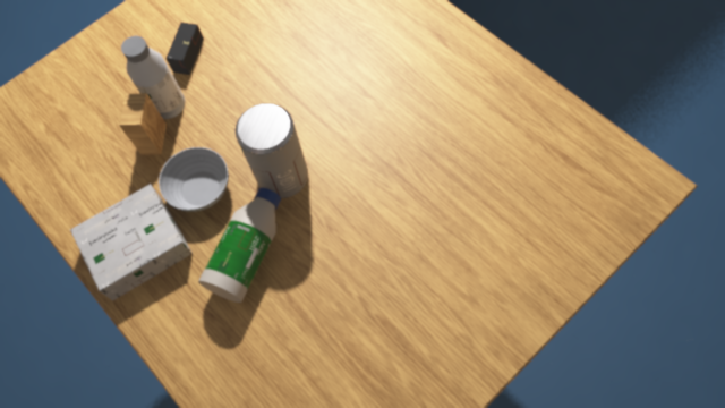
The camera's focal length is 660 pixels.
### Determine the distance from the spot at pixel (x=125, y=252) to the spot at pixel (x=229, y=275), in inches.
5.3

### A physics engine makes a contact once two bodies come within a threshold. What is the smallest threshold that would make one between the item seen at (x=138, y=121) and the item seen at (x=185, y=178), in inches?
1.4

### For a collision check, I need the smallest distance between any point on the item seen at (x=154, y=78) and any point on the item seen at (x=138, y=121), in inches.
0.3

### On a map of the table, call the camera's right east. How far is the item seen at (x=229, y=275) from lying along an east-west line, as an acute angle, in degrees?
68

